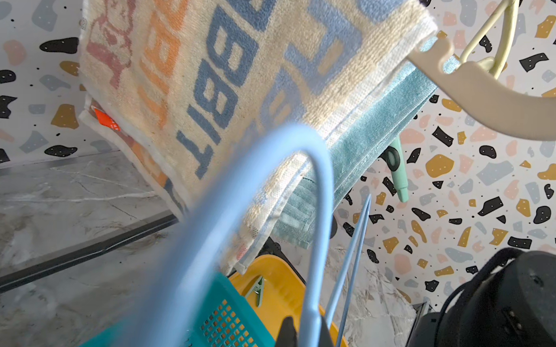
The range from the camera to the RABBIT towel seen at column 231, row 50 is 215 millimetres.
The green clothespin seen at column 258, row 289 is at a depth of 517 millimetres.
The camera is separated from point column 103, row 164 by 578 millimetres.
